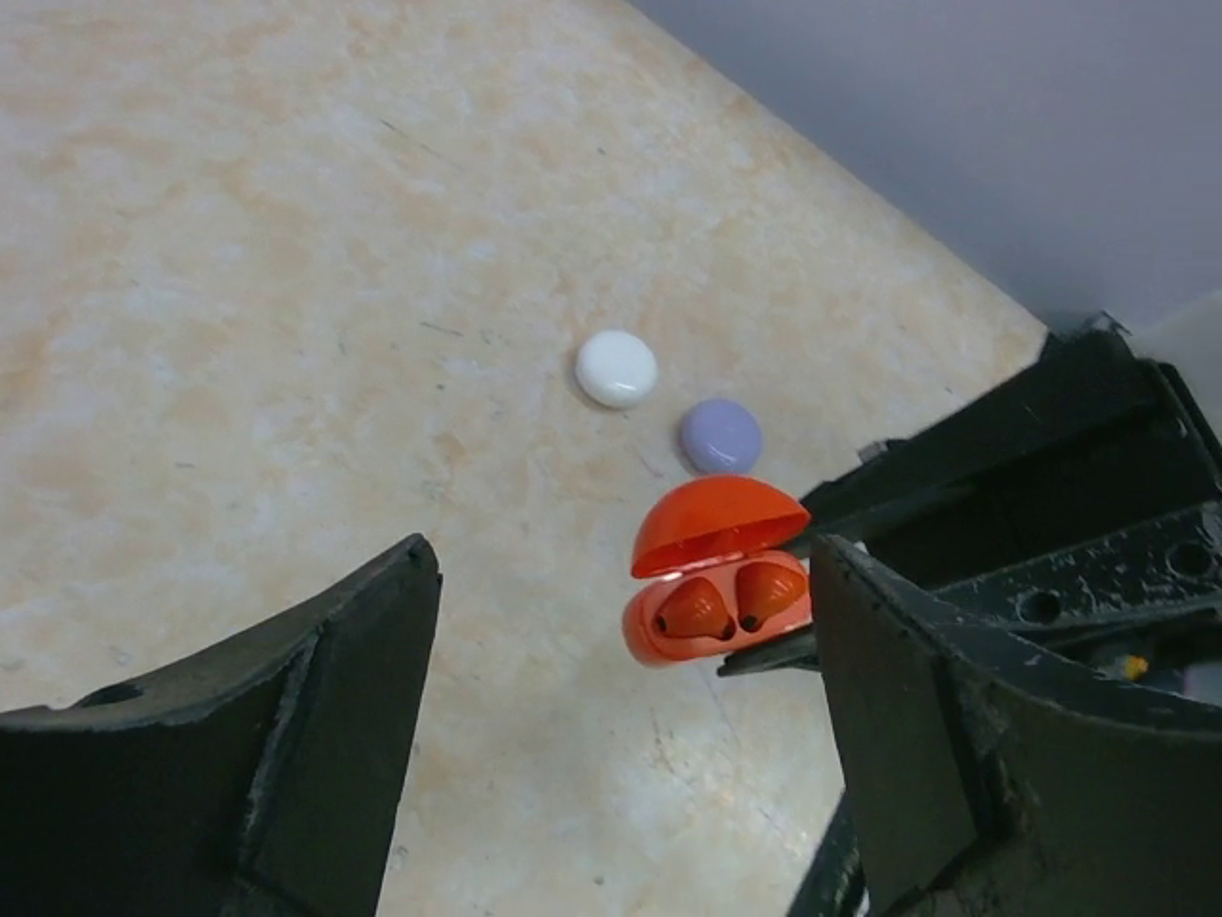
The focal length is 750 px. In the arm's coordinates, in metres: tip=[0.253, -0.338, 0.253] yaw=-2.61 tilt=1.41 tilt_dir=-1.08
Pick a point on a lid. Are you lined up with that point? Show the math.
Lid: pixel (718, 516)
Spot straight below the gripper: (494, 747)
Error right in the picture ≈ 0.024 m
Error up in the picture ≈ 0.016 m
Picture right, in the arm's axes = (cos(yaw), sin(yaw)) = (cos(-2.61), sin(-2.61)) = (-0.862, -0.507)
Picture up, in the arm's axes = (-sin(yaw), cos(yaw)) = (0.507, -0.862)
Move = error right × picture right + error up × picture up = 0.024 × (-0.862, -0.507) + 0.016 × (0.507, -0.862) = (-0.013, -0.026) m
Target = tip + move = (0.253, -0.338) + (-0.013, -0.026) = (0.240, -0.364) m
Distance to move = √((-0.013)² + (-0.026)²) = 0.029 m
Lined up (within 0.02 m)? 0.029 ≥ 0.02, so no
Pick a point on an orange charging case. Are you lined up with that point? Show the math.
Orange charging case: pixel (728, 593)
Spot straight below the gripper: (494, 747)
Error right in the picture ≈ 0.033 m
Error up in the picture ≈ 0.004 m
Picture right, in the arm's axes = (cos(yaw), sin(yaw)) = (cos(-2.61), sin(-2.61)) = (-0.862, -0.507)
Picture up, in the arm's axes = (-sin(yaw), cos(yaw)) = (0.507, -0.862)
Move = error right × picture right + error up × picture up = 0.033 × (-0.862, -0.507) + 0.004 × (0.507, -0.862) = (-0.026, -0.020) m
Target = tip + move = (0.253, -0.338) + (-0.026, -0.020) = (0.227, -0.358) m
Distance to move = √((-0.026)² + (-0.020)²) = 0.033 m
Lined up (within 0.02 m)? 0.033 ≥ 0.02, so no
